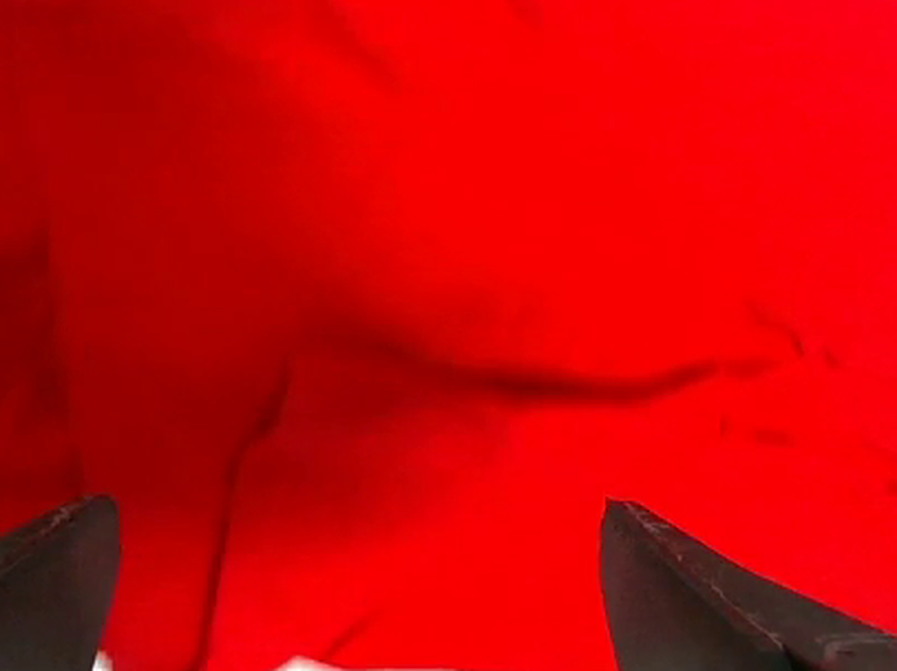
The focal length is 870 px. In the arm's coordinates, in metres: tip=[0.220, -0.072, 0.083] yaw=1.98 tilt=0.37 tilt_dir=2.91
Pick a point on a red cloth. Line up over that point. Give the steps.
Red cloth: at (365, 230)
Spot straight below the gripper: (299, 332)
Error right in the picture ≈ 0.016 m
Error up in the picture ≈ 0.025 m
Picture right, in the arm's axes = (cos(yaw), sin(yaw)) = (cos(1.98), sin(1.98)) = (-0.398, 0.917)
Picture up, in the arm's axes = (-sin(yaw), cos(yaw)) = (-0.917, -0.398)
Move = error right · picture right + error up · picture up = 0.016 · (-0.398, 0.917) + 0.025 · (-0.917, -0.398) = (-0.029, 0.005) m
Goal = tip + move = (0.220, -0.072) + (-0.029, 0.005) = (0.191, -0.067) m
Length of the move = √((-0.029)² + 0.005²) = 0.029 m
Lined up before moving (within 0.02 m)? 0.029 ≥ 0.02, so no
